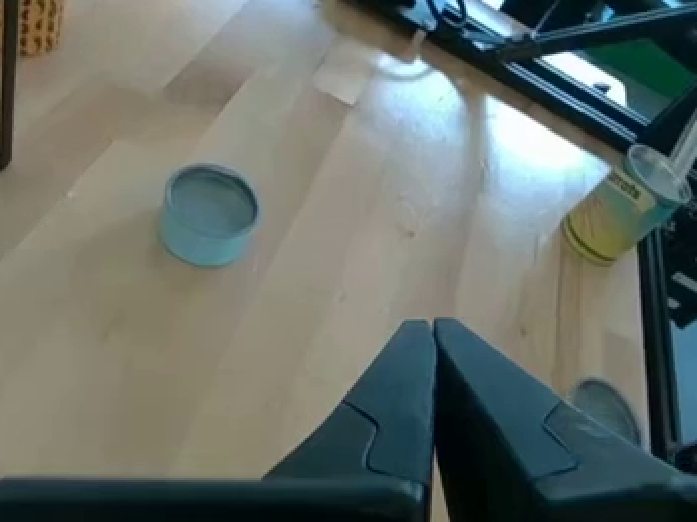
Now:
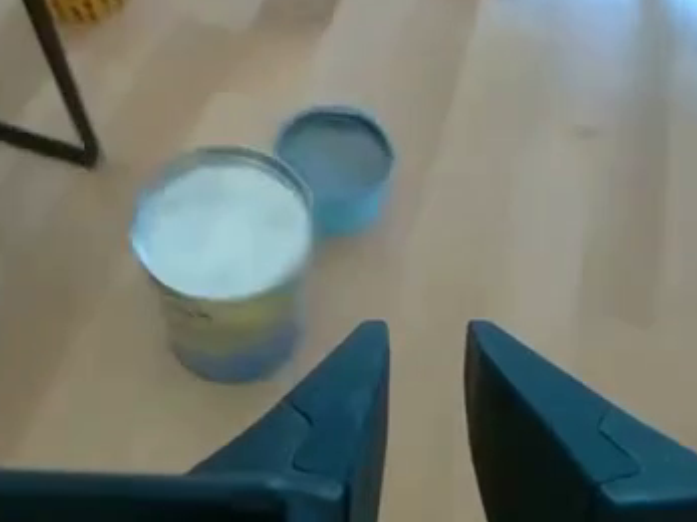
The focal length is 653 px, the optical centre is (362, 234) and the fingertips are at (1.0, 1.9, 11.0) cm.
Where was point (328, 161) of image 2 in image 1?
[205, 206]
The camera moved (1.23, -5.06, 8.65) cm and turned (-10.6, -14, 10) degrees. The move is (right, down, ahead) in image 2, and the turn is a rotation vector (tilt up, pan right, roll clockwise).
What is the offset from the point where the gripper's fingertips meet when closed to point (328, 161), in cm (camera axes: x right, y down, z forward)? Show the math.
Same point in image 1: (205, 206)
Lens distortion: small
With the camera's turn undone = (205, 206) rotated by (10.6, 14, -10) degrees = (353, 99)
Disparity in y = 99 − 161 = -62 px
Pixels from centre = 99 − 234 = -135 px
Depth = (focal length × move down − pixels from centre × move ahead) ÷ disparity = (653 × (-5.06) − (-135) × 8.65) ÷ (-62) = (-3304.18 − (-1167.75)) ÷ (-62) = -2136.43 ÷ (-62) = 34.5 cm
Right of the camera = (x − centre x) × depth ÷ focal length = (328 − 362) × 34.5 ÷ 653 = -1.8 cm
Down from the camera = (y − centre y) × depth ÷ focal length = (161 − 234) × 34.5 ÷ 653 = -3.9 cm
From the fingertips = (right, down, depth) − fingertips = (-1.8, -3.9, 34.5) − (1.0, 1.9, 11.0) = (-2.8, -5.8, 23.5) cm
Would closing now pinch that exact spot? no
